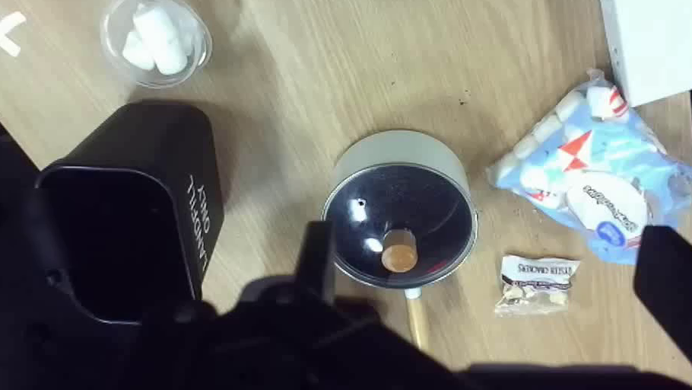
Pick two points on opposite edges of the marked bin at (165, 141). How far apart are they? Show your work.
True size ≈ 18.8 cm
Opposite edges: (37, 226), (222, 200)
Size in the image = √((222 − 37)² + (226 − 200)²) = 187 px
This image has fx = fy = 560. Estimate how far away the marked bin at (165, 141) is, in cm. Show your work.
Distance = focal length × true size / size in the image = 560 × 18.8 / 187 = 56.3 cm
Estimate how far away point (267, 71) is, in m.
0.60
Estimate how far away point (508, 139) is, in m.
0.64
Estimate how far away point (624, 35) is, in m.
0.52
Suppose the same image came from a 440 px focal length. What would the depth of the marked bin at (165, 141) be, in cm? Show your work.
Distance = focal length × true size / size in the image = 440 × 18.8 / 187 = 44.2 cm
